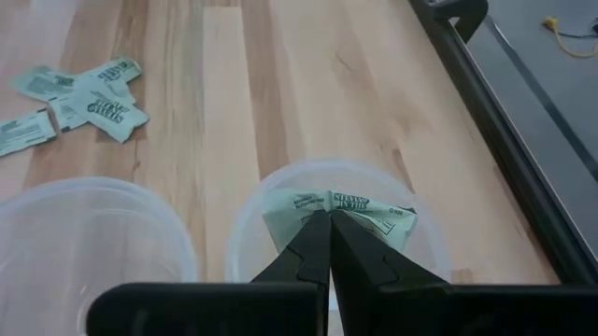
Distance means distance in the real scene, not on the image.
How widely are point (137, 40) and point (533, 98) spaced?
2.03 meters

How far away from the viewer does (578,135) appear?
1.58 metres

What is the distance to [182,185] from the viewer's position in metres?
0.24

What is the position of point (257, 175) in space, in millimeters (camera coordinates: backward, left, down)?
(-254, 35, 5)

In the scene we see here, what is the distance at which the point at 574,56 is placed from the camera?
6.284 ft

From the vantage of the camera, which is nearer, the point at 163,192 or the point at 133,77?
the point at 163,192

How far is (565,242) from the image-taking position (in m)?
0.24

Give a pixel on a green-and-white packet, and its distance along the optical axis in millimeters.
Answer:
(352, 202), 111 millimeters

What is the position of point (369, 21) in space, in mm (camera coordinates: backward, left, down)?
(-380, -88, -186)

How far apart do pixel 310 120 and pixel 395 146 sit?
83mm

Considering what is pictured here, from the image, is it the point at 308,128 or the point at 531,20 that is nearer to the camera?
the point at 308,128

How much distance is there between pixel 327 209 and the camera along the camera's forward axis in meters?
0.11

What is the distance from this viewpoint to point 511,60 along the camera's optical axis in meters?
1.82

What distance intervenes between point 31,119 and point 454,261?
0.36 metres

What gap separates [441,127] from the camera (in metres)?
0.31

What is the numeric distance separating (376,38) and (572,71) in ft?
7.21

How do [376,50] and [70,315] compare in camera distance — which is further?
[376,50]

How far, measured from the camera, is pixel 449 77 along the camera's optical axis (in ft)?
1.14
